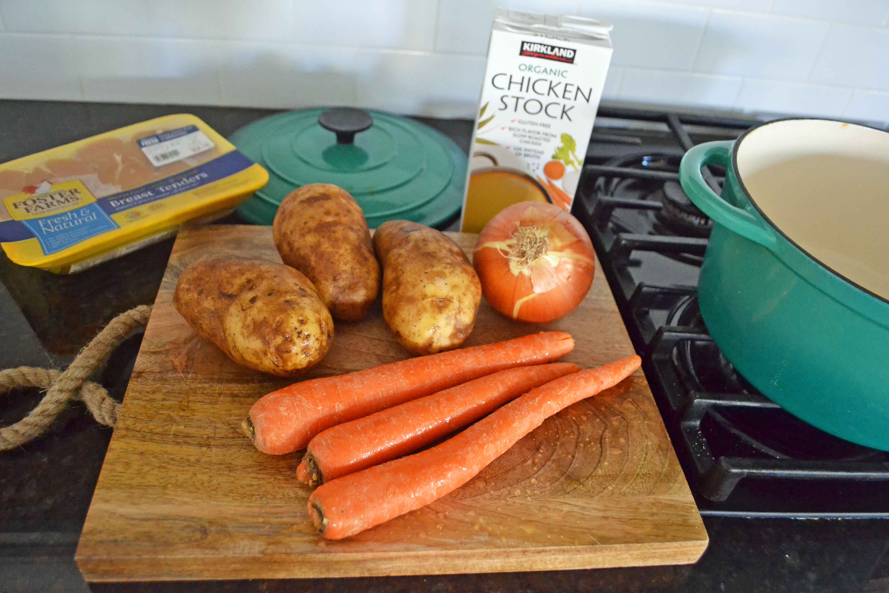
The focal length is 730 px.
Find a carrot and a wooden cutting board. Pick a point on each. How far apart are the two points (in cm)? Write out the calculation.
Carrot: at (450, 456), depth ≈ 44.7 cm
Wooden cutting board: at (472, 528), depth ≈ 42.5 cm
Gap across the image ≈ 3.9 cm
Depth gap = 44.7 - 42.5 = 2.2 cm
Total distance = sqrt(gap across the image^2 + depth gap^2) = sqrt(3.9^2 + 2.2^2) = 4.5 cm
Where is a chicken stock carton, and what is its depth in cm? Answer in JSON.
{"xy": [533, 112], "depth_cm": 58.1}
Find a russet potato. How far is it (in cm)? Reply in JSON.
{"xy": [255, 313], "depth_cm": 47.8}
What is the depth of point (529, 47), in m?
0.55
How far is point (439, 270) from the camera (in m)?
0.52
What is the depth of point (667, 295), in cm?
60.2
